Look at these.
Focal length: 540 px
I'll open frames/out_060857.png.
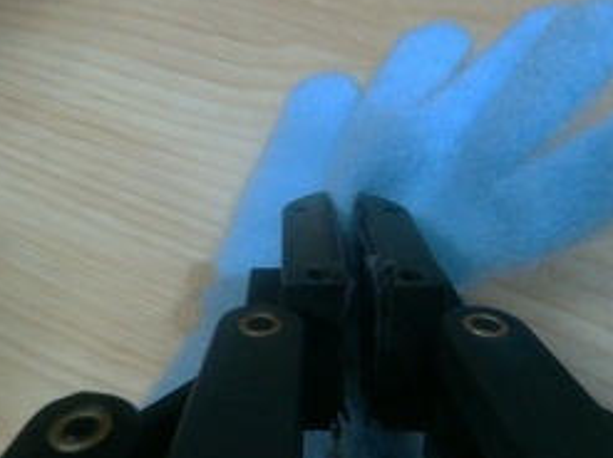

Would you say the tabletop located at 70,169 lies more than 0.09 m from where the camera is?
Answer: yes
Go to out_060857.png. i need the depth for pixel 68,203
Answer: Looks like 0.163 m.
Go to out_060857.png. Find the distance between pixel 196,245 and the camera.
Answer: That's 0.148 m.
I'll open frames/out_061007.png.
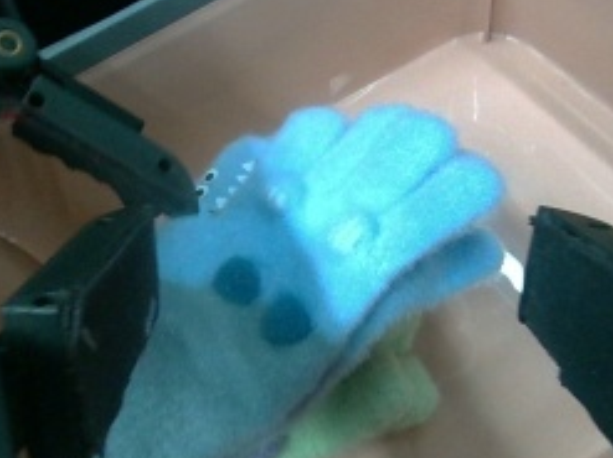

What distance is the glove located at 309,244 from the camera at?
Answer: Depth: 0.142 m.
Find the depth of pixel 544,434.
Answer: That's 0.173 m.
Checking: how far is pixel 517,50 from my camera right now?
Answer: 0.251 m.
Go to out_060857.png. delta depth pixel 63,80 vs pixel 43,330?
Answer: Pixel 63,80 sits 0.043 m further back.
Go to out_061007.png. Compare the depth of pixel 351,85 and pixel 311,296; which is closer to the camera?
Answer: Pixel 311,296 is closer to the camera.
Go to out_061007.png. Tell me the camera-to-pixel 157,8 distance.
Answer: Pixel 157,8 sits about 0.186 m away.
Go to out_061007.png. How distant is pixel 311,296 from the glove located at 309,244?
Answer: Best guess: 0.015 m.
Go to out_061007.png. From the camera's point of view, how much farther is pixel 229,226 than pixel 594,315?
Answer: 0.071 m.
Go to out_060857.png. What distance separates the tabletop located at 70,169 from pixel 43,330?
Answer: That's roughly 0.053 m.
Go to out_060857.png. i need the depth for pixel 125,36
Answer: Depth: 0.193 m.
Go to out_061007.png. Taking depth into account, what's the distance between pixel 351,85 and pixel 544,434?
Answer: ~0.163 m
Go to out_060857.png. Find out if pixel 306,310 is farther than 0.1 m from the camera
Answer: no
